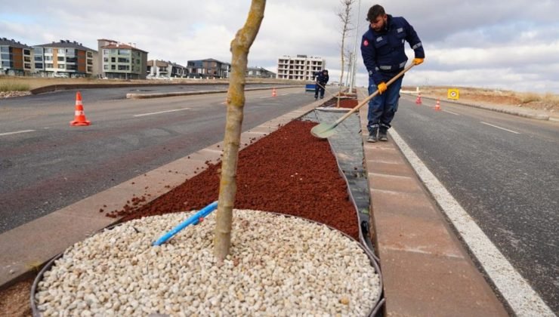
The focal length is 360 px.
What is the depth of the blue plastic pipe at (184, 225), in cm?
206.6
